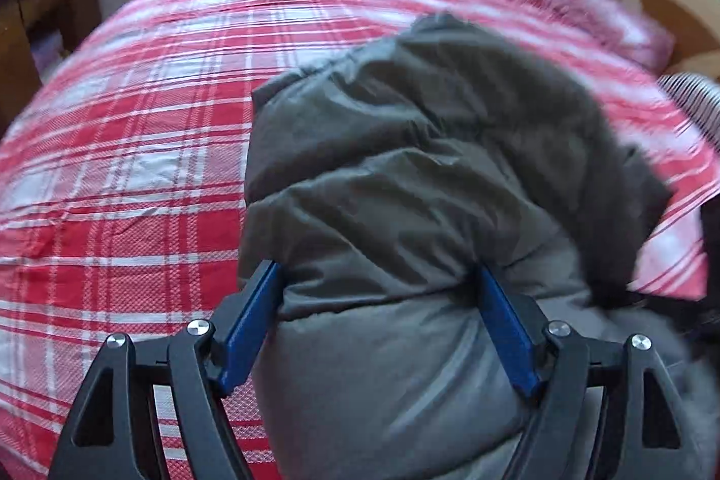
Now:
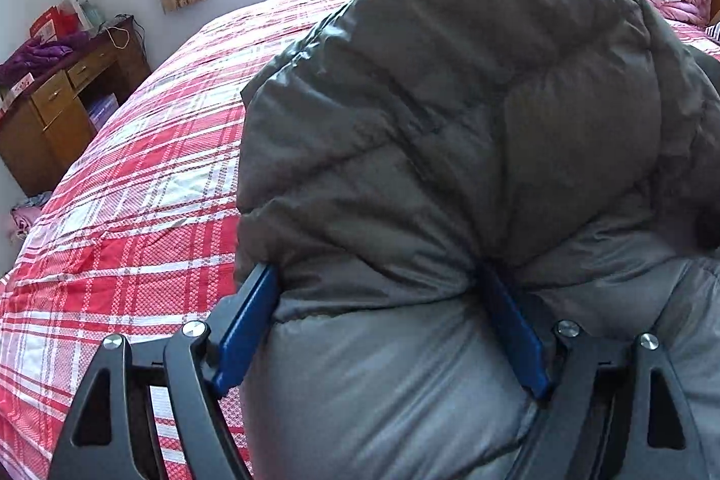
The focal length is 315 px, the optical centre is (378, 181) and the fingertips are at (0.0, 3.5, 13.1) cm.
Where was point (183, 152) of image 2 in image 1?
[147, 128]
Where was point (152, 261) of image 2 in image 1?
[123, 253]
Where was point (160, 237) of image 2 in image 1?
[129, 226]
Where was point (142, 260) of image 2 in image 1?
[111, 250]
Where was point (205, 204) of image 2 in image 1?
[176, 194]
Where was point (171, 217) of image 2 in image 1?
[140, 204]
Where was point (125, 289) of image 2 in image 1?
[96, 281]
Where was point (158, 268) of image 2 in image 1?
[131, 261]
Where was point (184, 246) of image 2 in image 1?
[157, 239]
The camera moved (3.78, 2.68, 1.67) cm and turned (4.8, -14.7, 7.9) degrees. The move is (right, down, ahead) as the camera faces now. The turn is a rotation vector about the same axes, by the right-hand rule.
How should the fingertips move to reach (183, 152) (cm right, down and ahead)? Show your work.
Same point in image 1: (147, 128)
Lens distortion: too large to triangulate
Estimated depth ≈ 26.3 cm
Right of the camera ≈ -19.0 cm
Down from the camera ≈ -2.8 cm
From the fingertips = (right, down, depth) - fingertips = (-19.0, -2.8, 26.3) - (0.0, 3.5, 13.1) = (-19.0, -6.3, 13.2) cm
Would closing now pinch that exact spot? no
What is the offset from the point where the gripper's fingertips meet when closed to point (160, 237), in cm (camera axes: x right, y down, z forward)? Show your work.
Same point in image 1: (129, 226)
Lens distortion: too large to triangulate
Estimated depth ≈ 18.4 cm
Right of the camera ≈ -15.7 cm
Down from the camera ≈ 4.1 cm
From the fingertips = (right, down, depth) - fingertips = (-15.7, 4.1, 18.4) - (0.0, 3.5, 13.1) = (-15.7, 0.6, 5.3) cm
Would closing now pinch that exact spot? no
